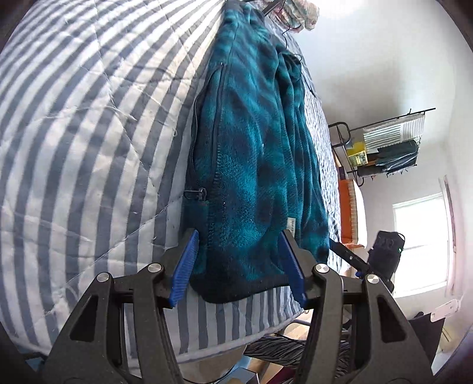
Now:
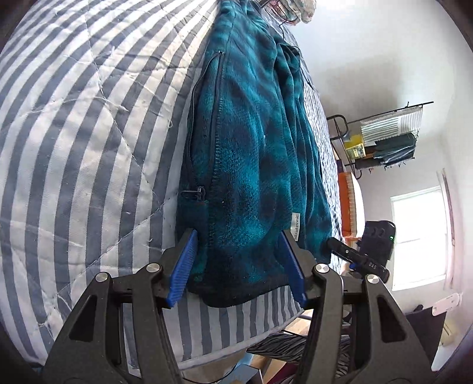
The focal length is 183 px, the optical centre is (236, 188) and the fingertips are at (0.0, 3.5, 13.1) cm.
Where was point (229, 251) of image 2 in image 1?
[229, 252]
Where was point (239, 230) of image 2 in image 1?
[237, 232]
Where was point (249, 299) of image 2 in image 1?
[246, 297]
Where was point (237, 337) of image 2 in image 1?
[232, 334]
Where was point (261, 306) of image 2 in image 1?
[256, 306]
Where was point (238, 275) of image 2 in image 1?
[236, 275]
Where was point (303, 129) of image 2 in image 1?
[302, 138]
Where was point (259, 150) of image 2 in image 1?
[257, 158]
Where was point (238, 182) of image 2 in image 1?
[237, 188]
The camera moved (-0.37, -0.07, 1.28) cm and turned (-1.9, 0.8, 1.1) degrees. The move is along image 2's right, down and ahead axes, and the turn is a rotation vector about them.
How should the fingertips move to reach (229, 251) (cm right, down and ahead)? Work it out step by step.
Same point in image 1: (229, 252)
Lens distortion: small
With the camera's turn undone = (229, 252) rotated by (1.9, -0.8, -1.1) degrees = (228, 245)
Parallax in y = 245 - 251 = -6 px, too small to triangulate
Depth ≈ 11.8 cm
Right of the camera ≈ -0.5 cm
Down from the camera ≈ 4.3 cm
From the fingertips = (right, down, depth) - fingertips = (-0.5, 4.3, 11.8) - (0.0, 3.5, 13.1) = (-0.5, 0.8, -1.3) cm
Would the fingertips close on that exact spot? yes
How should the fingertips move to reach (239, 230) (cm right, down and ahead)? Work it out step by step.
Same point in image 1: (237, 232)
Lens distortion: small
With the camera's turn undone = (237, 232) rotated by (1.9, -0.8, -1.1) degrees = (235, 226)
Parallax in x = 235 - 239 = -4 px, too small to triangulate
Depth ≈ 12.7 cm
Right of the camera = (x - centre x) * depth / focal length = (239 - 236) * 12.7 / 183 = 0.2 cm
Down from the camera = (y - centre y) * depth / focal length = (230 - 188) * 12.7 / 183 = 2.9 cm
From the fingertips = (right, down, depth) - fingertips = (0.2, 2.9, 12.7) - (0.0, 3.5, 13.1) = (0.2, -0.6, -0.4) cm
Would the fingertips close on that exact spot? yes
